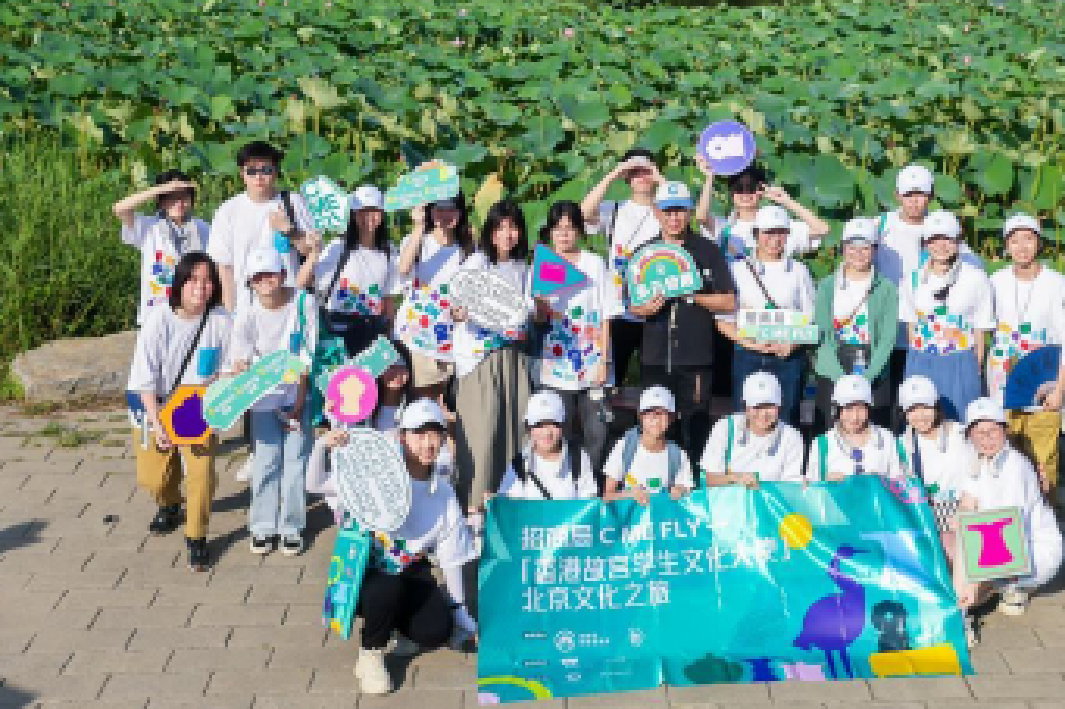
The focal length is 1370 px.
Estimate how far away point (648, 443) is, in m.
4.480
